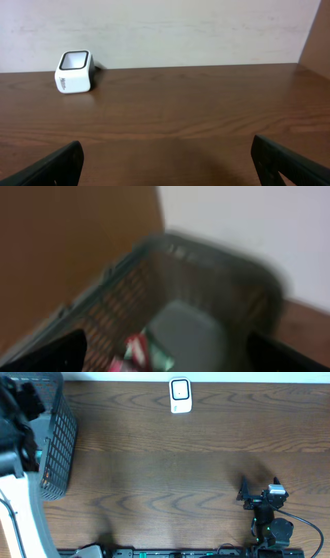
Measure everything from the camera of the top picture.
does the scanner near (74, 72) fall within 30cm of gripper tips
True or false?
False.
